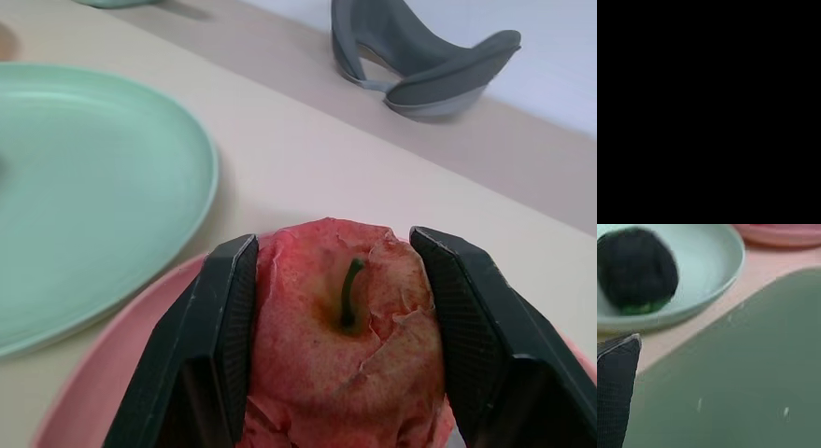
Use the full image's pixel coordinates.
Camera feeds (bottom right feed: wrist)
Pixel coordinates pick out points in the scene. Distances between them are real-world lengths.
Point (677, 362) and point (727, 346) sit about 35 millimeters from each other.
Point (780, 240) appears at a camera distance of 300 millimeters.
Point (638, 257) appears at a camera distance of 208 millimeters.
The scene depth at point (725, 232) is 297 millimeters.
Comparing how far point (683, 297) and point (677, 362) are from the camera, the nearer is point (677, 362).
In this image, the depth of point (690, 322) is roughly 235 millimeters.
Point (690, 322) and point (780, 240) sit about 132 millimeters from each other.
